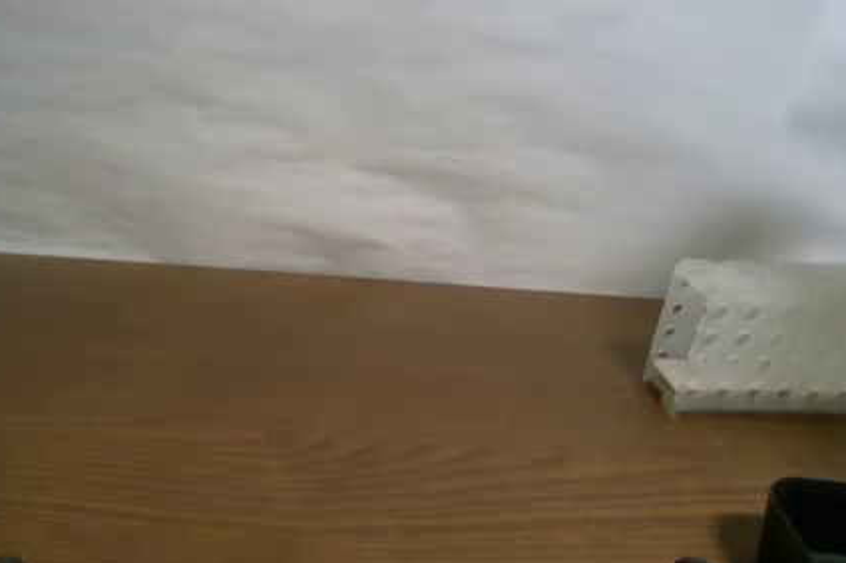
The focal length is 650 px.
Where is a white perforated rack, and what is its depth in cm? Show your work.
Position in the image: (801, 337)
Opposite edges: (807, 411), (812, 265)
Size in pixels = sqrt((812 - 807)^2 + (411 - 265)^2) = 146 px
True size ≈ 10.0 cm
Depth = focal length * true size / size in pixels = 650 * 10.0 / 146 = 44.5 cm
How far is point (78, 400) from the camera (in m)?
0.44
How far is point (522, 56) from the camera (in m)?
0.53
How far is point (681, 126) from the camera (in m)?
0.54
